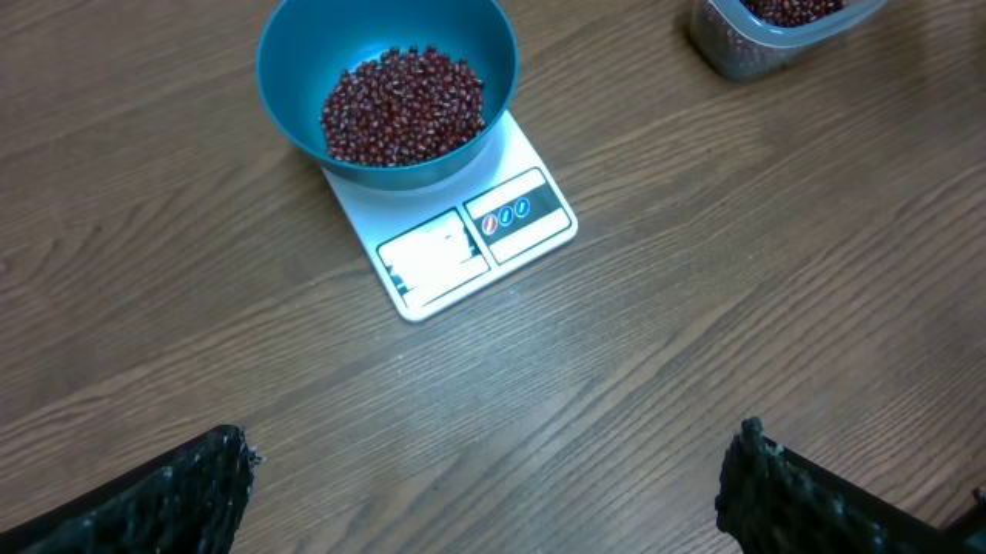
For the TCP to reach the container at (744, 45), what translation is needed in the TCP frame? In meters, please. 0.201 m to the right; 0.065 m up; 0.371 m forward
Which side of the fingers is the small white rectangular scale at (450, 233) on, and how far over? In meters, please. 0.033 m to the left
does the blue bowl at (327, 36) fall within 0.62 m of gripper tips yep
Forward gap along the approach axis between gripper tips and the small white rectangular scale at (450, 233)? In meters, please. approximately 0.280 m
